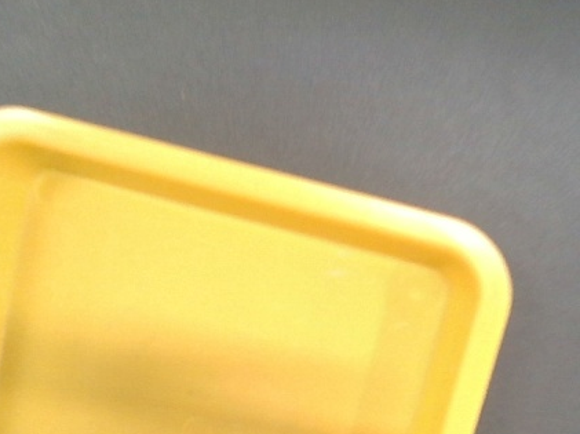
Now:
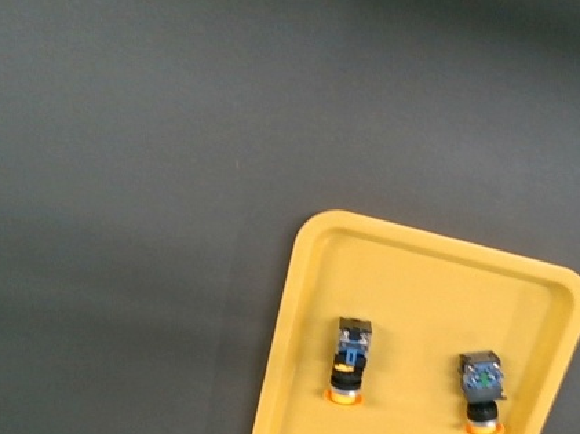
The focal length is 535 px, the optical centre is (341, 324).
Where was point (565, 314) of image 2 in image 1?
[469, 313]
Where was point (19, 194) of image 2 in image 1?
out of view
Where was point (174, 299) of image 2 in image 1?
out of view
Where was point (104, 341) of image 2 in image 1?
out of view
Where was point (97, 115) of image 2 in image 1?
out of view
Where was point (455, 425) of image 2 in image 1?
out of view
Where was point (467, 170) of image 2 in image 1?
[276, 55]
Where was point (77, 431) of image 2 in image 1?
out of view
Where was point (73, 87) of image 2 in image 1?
out of view
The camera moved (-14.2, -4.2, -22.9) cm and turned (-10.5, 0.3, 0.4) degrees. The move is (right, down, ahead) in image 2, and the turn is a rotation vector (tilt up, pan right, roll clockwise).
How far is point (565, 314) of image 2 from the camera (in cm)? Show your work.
Same point in image 1: (469, 313)
Lens distortion: small
Corrected for the turn = (469, 313) rotated by (10.5, -0.3, -0.4) degrees = (468, 213)
Parallax in y = 213 − 314 = -101 px
Pixels from centre = 213 − 324 = -111 px
Depth = (focal length × move down − pixels from centre × move ahead) ÷ parallax = (535 × (-4.2) − (-111) × (-22.9)) ÷ (-101) = (-2247 − 2541.9) ÷ (-101) = -4788.9 ÷ (-101) = 47.4 cm
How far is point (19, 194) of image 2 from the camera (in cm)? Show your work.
Same point in image 1: out of view, so can't triangulate
Estimated depth ≈ 46.7 cm
